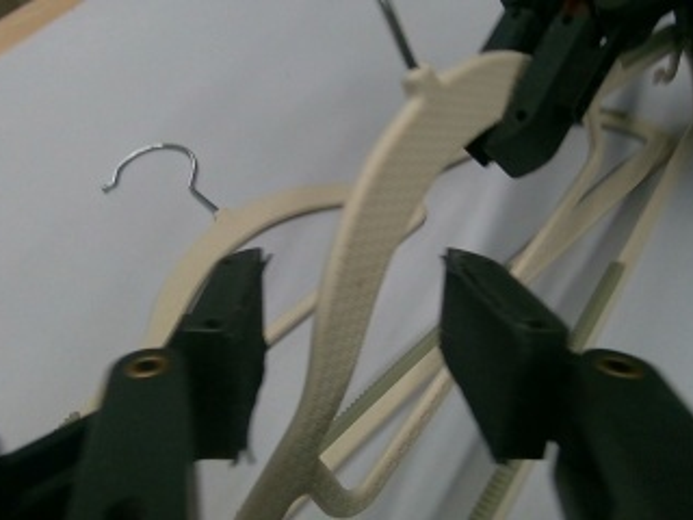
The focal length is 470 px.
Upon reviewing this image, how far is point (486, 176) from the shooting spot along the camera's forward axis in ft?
0.830

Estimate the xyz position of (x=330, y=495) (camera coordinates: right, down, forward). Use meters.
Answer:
(-0.005, 0.073, 0.146)

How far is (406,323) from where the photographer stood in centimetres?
20.2

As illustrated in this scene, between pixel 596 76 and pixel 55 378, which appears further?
pixel 55 378

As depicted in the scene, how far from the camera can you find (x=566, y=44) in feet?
0.432

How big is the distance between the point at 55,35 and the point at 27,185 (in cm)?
17.2

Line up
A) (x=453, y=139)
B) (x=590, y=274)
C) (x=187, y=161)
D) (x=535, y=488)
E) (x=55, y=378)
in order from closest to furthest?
(x=453, y=139), (x=535, y=488), (x=55, y=378), (x=590, y=274), (x=187, y=161)

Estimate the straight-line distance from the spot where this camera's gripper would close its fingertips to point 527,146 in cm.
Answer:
7.0

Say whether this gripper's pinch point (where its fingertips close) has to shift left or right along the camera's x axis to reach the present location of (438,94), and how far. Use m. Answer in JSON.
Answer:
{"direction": "right", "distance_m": 0.023}

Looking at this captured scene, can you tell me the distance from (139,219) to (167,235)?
2.0cm

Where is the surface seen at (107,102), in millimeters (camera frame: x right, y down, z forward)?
(-159, -104, 297)

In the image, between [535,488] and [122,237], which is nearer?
[535,488]

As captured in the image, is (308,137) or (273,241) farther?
(308,137)

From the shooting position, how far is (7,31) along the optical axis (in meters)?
0.394

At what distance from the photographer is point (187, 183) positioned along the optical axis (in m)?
0.253

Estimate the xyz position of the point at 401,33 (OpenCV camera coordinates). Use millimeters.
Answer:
(37, -154, 324)

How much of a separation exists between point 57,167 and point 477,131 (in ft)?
0.800

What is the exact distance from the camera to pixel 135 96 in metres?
0.301

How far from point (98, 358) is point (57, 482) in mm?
146

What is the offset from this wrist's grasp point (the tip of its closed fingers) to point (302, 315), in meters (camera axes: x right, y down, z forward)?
(-0.019, 0.017, 0.090)

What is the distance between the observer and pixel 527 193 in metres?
0.246

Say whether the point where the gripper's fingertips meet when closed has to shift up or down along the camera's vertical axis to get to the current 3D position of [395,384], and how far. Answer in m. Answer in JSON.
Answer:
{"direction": "down", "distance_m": 0.041}

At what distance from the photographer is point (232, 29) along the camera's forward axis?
13.71 inches

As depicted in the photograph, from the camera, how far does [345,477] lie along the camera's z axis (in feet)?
0.545

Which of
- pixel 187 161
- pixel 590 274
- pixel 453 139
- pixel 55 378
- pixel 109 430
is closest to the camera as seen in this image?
pixel 109 430

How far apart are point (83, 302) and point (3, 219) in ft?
0.268

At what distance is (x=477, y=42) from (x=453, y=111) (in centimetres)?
24.1
